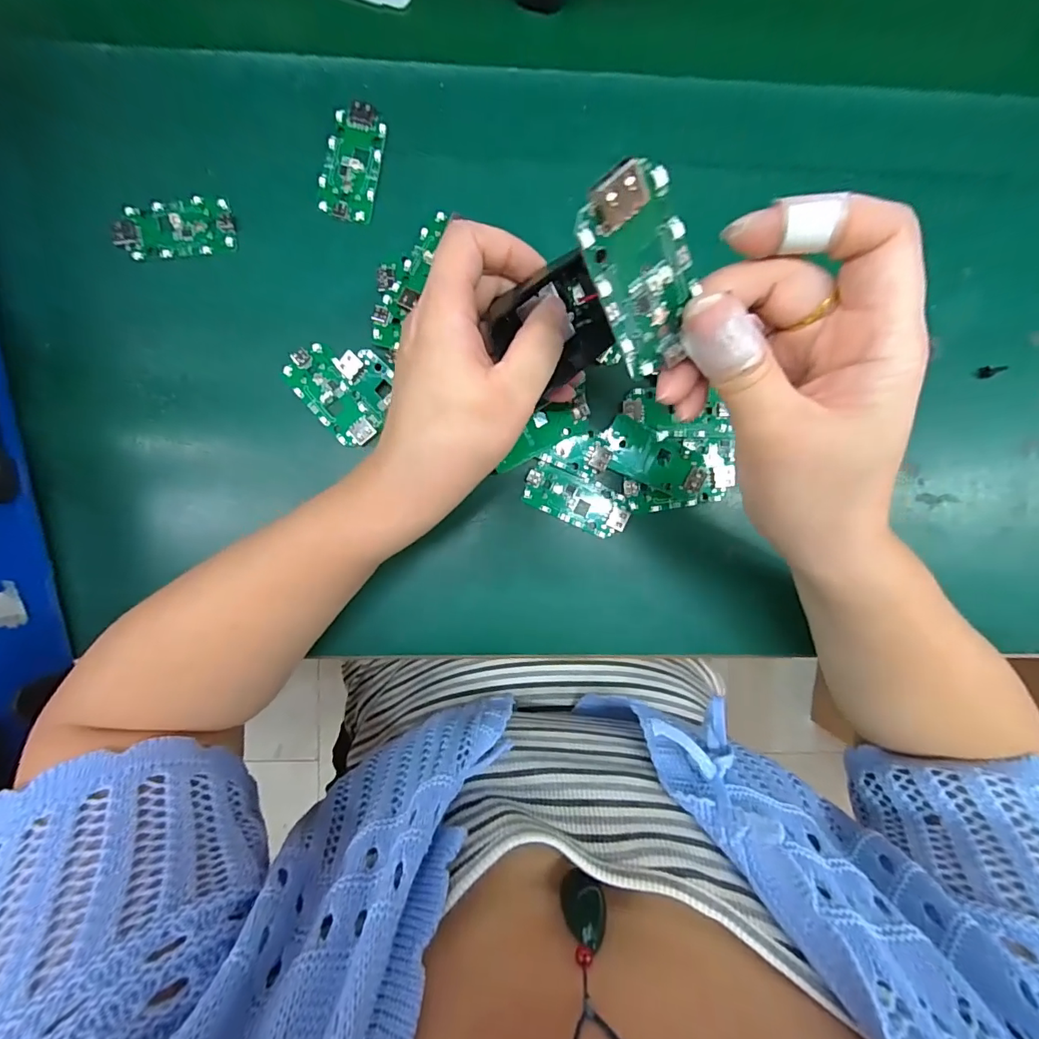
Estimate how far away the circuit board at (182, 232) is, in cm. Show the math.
Opposite edges: (111, 235), (236, 222)
Physical span ≈ 7.1 cm
Span in pixels = √((236 - 111)² + (235 - 222)²) = 126 px
Focal length ≈ 480 px
Distance = focal length · physical span / span in pixels = 480 · 7.1 / 126 = 27.0 cm
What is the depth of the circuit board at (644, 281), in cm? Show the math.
Opposite edges: (610, 171), (671, 366)
Physical span ≈ 6.3 cm
Span in pixels = √((671 - 610)² + (366 - 171)²) = 204 px
Distance = focal length · physical span / span in pixels = 480 · 6.3 / 204 = 14.8 cm
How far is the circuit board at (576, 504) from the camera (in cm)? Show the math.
Opposite edges: (526, 475), (626, 523)
Physical span ≈ 6.7 cm
Span in pixels = √((626 - 526)² + (523 - 475)²) = 111 px
Distance = focal length · physical span / span in pixels = 480 · 6.7 / 111 = 29.0 cm
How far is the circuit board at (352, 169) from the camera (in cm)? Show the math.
Opposite edges: (365, 102), (340, 220)
Physical span ≈ 6.9 cm
Span in pixels = √((365 - 340)² + (220 - 102)²) = 121 px
Distance = focal length · physical span / span in pixels = 480 · 6.9 / 121 = 27.4 cm
